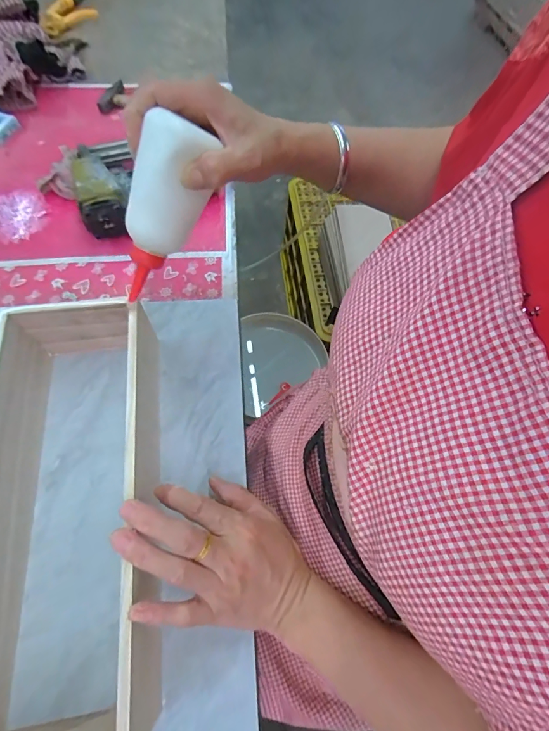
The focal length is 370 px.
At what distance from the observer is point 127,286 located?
47.9 cm

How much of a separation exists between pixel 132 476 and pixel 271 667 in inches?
9.32

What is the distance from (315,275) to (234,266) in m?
0.53

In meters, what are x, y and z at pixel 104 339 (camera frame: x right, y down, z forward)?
(-0.186, -0.028, 0.403)

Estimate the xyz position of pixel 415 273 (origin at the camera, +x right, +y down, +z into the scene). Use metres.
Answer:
(0.079, -0.051, 0.205)

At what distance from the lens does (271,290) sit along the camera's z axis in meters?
1.32

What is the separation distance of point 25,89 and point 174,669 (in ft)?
2.73

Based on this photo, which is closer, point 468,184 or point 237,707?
point 468,184

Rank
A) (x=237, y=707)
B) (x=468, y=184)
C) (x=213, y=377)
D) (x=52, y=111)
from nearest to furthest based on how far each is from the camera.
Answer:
(x=468, y=184), (x=237, y=707), (x=213, y=377), (x=52, y=111)

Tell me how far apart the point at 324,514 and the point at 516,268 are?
259 mm

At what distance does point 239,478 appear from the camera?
0.37m

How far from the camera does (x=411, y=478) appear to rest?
175mm

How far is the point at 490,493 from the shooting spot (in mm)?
148

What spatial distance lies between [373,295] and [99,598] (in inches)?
13.31

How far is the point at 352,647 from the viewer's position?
0.26 meters

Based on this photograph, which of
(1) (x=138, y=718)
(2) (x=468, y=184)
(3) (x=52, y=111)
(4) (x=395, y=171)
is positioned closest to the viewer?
(2) (x=468, y=184)

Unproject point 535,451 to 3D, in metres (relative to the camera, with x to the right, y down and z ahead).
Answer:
(0.100, 0.033, 0.140)

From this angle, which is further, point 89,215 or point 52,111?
point 52,111

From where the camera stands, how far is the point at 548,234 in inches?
5.89

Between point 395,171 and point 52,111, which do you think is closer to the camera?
point 395,171

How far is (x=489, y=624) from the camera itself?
0.14 meters

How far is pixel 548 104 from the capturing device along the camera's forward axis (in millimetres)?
166

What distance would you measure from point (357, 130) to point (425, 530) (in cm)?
34.7
